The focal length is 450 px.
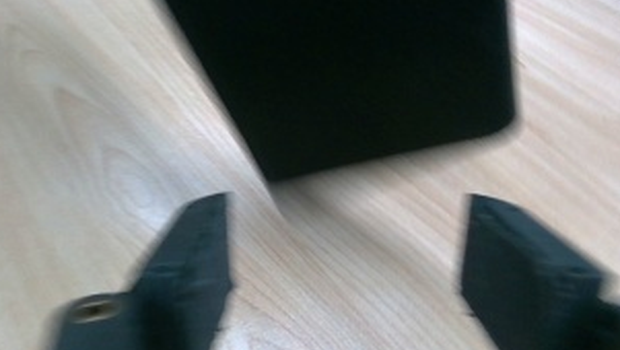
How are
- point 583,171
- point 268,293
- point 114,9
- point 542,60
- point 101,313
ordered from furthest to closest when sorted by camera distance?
point 542,60 > point 114,9 > point 583,171 > point 268,293 > point 101,313

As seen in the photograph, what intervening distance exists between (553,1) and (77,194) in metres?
0.416

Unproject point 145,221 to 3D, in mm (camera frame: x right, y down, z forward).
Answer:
(-77, 22, 207)

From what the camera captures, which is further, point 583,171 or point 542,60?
point 542,60

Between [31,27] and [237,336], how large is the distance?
0.796 ft

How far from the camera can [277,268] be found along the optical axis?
0.201 meters

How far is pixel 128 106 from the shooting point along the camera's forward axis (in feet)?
0.832

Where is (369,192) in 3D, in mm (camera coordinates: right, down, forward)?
(31, 9, 236)

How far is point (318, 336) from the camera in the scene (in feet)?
0.600

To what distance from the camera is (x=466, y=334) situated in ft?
0.630

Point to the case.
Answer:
(336, 44)

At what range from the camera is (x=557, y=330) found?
0.223 feet

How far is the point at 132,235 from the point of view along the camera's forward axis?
20.2 cm

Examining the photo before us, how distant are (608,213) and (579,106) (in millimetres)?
94

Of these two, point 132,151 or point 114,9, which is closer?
point 132,151

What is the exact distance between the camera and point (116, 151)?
0.232m

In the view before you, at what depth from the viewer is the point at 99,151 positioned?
0.230 m

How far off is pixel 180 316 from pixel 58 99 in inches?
8.94
